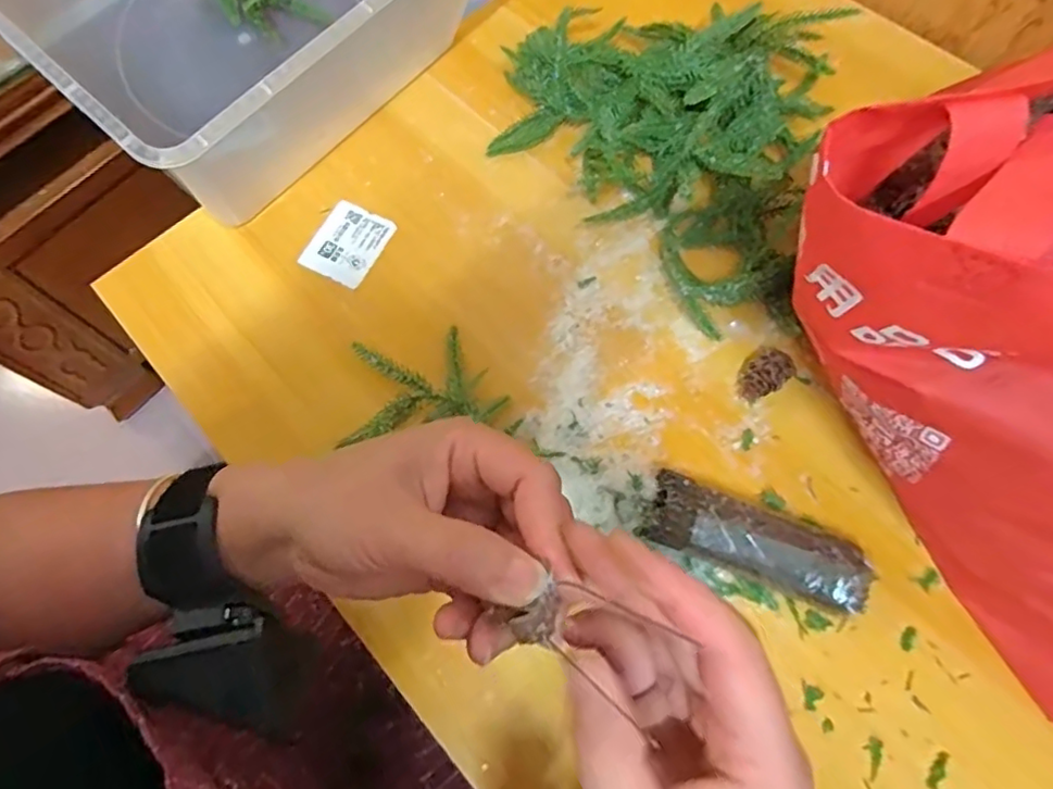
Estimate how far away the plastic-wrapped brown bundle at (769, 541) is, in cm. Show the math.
Opposite edges: (650, 503), (870, 588)
Actual size ≈ 12.7 cm
Size in pixels = √((870 - 650)² + (588 - 503)²) = 236 px
Focal length ≈ 630 px
Distance from the camera = focal length · actual size / size in pixels = 630 · 12.7 / 236 = 33.9 cm
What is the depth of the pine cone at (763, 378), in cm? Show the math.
Opposite edges: (739, 396), (787, 353)
Actual size ≈ 3.8 cm
Size in pixels = √((787 - 739)² + (396 - 353)²) = 64 px
Distance from the camera = focal length · actual size / size in pixels = 630 · 3.8 / 64 = 37.4 cm
